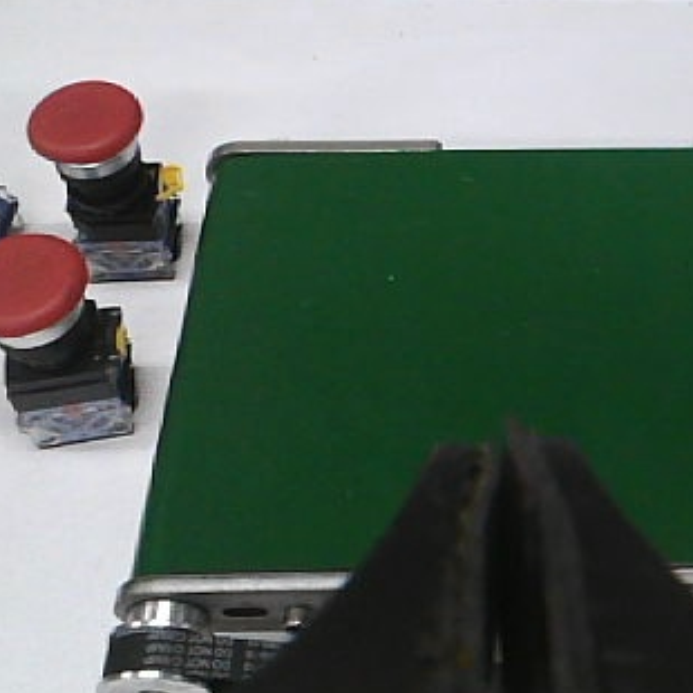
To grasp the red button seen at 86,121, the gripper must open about 0.037 metres.
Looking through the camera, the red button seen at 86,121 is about 0.372 metres away.
